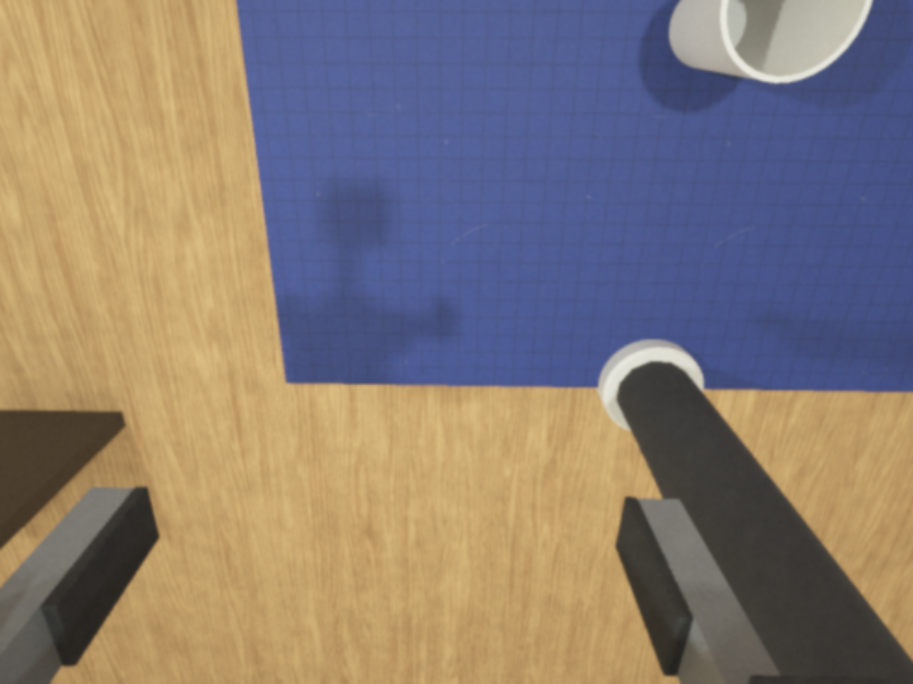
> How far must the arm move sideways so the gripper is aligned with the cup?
Right by 22.8 centimetres
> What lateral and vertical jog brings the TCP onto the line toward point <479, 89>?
Right by 3.6 centimetres and up by 8.4 centimetres
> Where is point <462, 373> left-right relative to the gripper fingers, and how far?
Right by 2.6 centimetres
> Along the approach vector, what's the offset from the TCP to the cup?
32.2 centimetres
